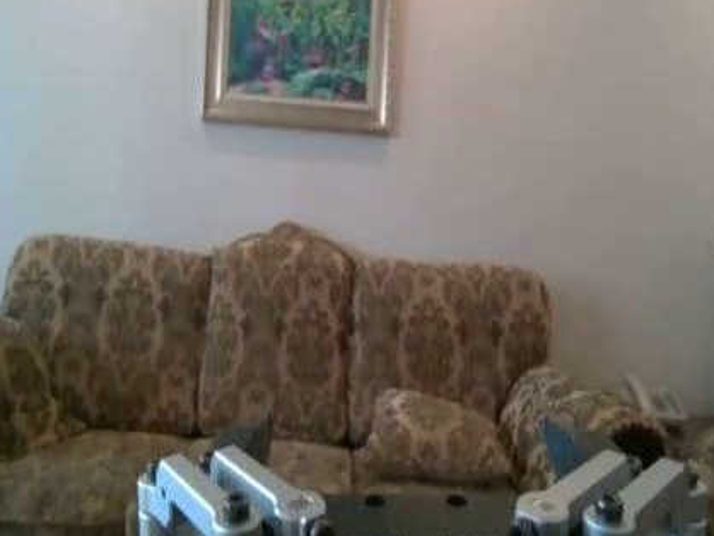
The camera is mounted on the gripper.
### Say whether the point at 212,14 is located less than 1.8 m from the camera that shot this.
no

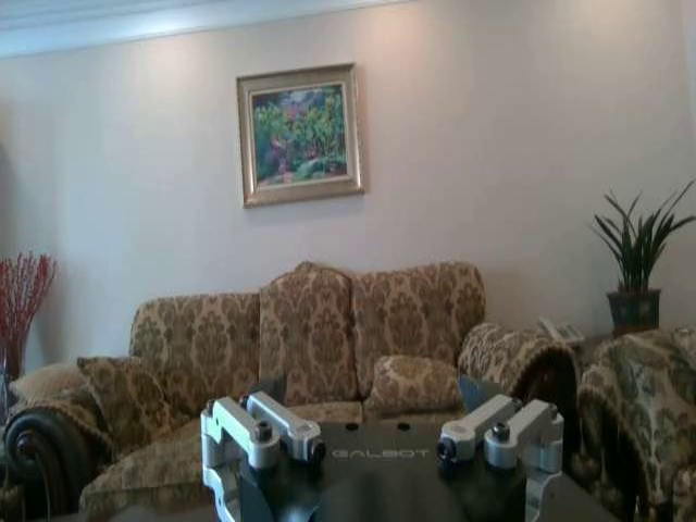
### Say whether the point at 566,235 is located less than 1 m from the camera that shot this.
no

